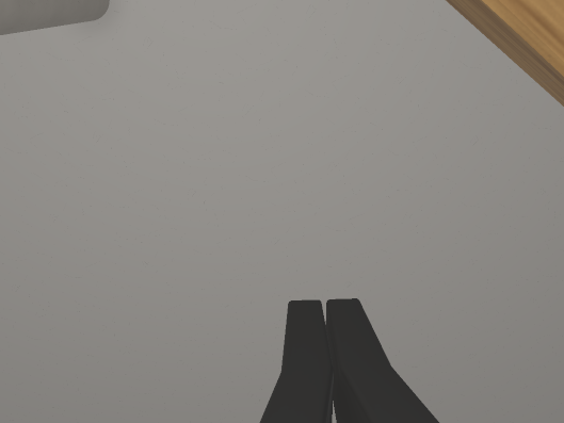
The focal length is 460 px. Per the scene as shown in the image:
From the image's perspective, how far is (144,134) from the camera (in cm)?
98.4

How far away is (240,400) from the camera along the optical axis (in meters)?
1.329

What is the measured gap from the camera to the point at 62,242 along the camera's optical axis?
1082mm

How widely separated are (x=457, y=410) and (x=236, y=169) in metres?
1.031

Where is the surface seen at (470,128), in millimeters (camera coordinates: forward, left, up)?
(1015, -419, 184)

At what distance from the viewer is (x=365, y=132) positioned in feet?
3.304

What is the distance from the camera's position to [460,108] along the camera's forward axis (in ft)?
3.263

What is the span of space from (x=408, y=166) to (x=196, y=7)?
56.0 cm

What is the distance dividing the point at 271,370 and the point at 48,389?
0.624 m

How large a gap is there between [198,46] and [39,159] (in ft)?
1.392

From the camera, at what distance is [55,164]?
39.45 inches

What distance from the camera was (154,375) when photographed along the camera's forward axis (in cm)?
127.2

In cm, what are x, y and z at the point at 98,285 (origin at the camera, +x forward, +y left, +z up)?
(113.7, 45.5, -18.3)

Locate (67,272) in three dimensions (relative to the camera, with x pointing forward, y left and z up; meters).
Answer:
(1.117, 0.522, -0.148)

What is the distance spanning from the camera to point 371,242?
3.694 ft

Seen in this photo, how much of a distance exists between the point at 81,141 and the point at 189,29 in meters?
0.331

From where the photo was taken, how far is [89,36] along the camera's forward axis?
89.8 cm
